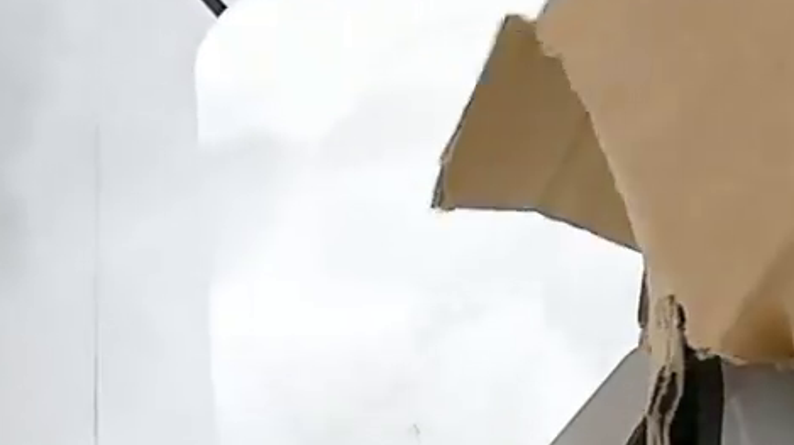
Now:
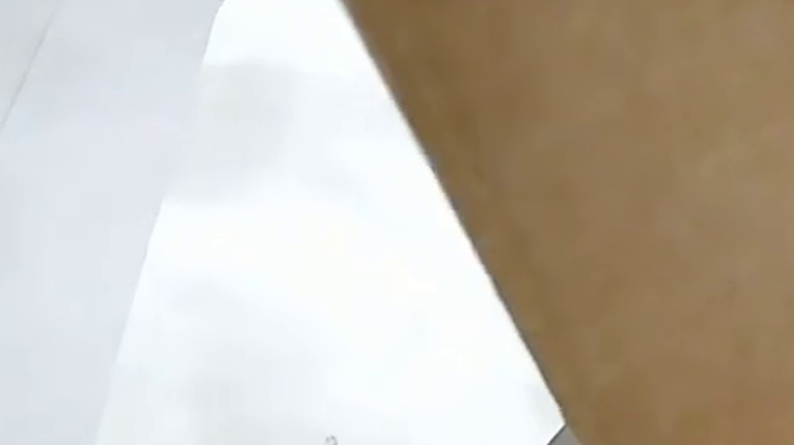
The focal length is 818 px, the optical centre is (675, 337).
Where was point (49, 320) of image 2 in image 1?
[203, 389]
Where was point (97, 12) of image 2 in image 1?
[135, 101]
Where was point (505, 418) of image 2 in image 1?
[565, 356]
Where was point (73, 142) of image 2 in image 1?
[162, 227]
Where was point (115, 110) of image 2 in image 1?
[186, 185]
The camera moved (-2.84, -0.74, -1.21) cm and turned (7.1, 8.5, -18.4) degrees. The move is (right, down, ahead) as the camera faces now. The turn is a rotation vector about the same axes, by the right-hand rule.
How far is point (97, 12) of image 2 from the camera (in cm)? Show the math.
Match in image 1: (135, 101)
Lens distortion: too large to triangulate
Estimated depth ≈ 142.4 cm
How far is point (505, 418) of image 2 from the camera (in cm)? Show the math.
Match in image 1: (565, 356)
Lens distortion: small
Corrected for the turn = (565, 356) rotated by (-7.1, -8.5, 18.4) degrees = (422, 402)
Disparity in x = 422 - 505 = -83 px
Pixels from centre = 422 - 675 = -253 px
Depth = (focal length · move right - pixels from centre · move ahead) / disparity = (818 · (-2.84) - (-253) · (-1.21)) / (-83) = (-2323.12 - 306.13) / (-83) = -2629.25 / (-83) = 31.7 cm
